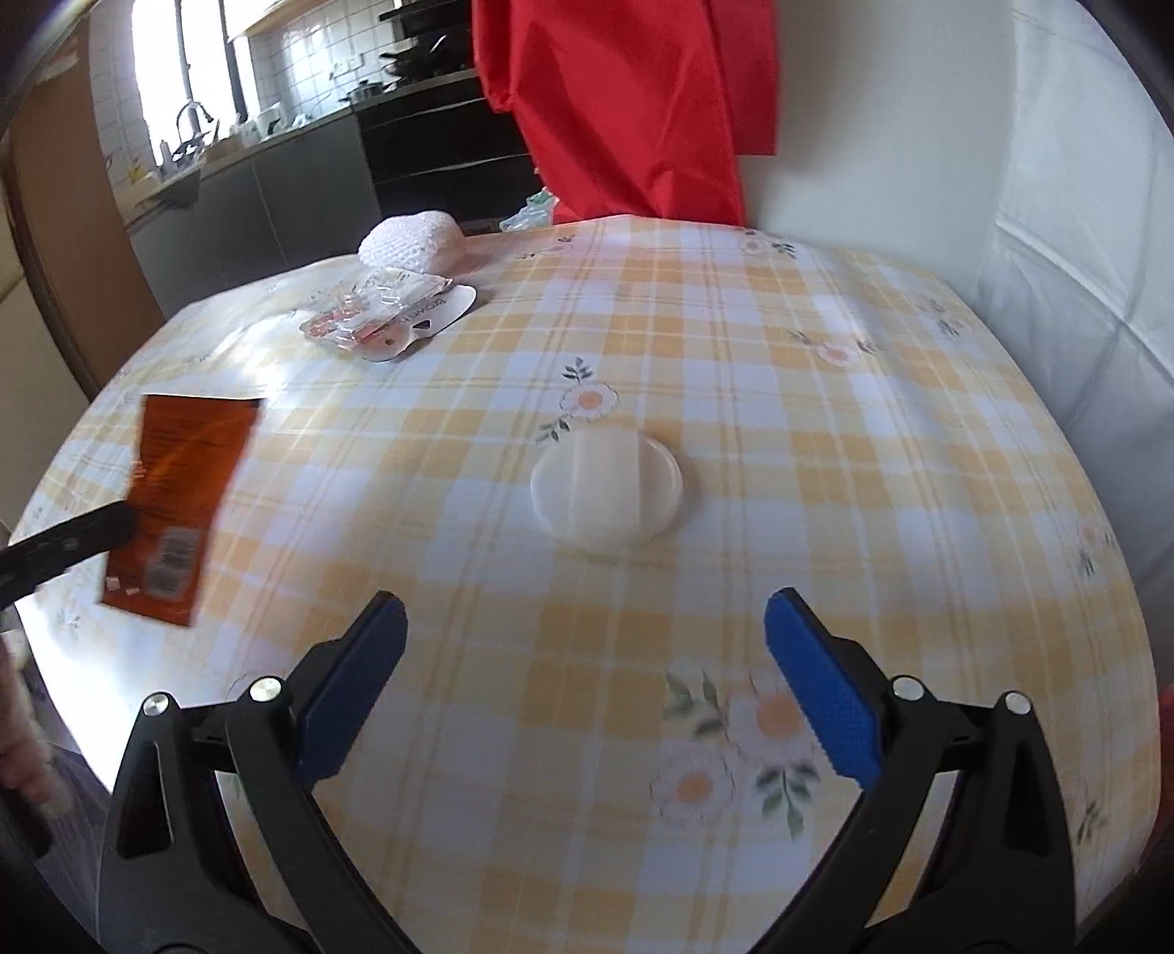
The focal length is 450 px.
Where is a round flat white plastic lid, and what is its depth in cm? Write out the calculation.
Pixel: (604, 492)
Edge pixels: (535, 466), (679, 510)
Span in pixels = √((679 - 535)² + (510 - 466)²) = 151 px
Actual span ≈ 6.9 cm
Distance from the camera = focal length × actual span / span in pixels = 450 × 6.9 / 151 = 20.6 cm
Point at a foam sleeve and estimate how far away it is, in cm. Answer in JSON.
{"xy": [411, 238], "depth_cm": 36.0}
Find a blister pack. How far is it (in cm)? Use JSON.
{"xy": [381, 322], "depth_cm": 30.8}
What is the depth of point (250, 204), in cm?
119.2
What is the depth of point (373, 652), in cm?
8.7
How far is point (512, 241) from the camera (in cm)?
42.0
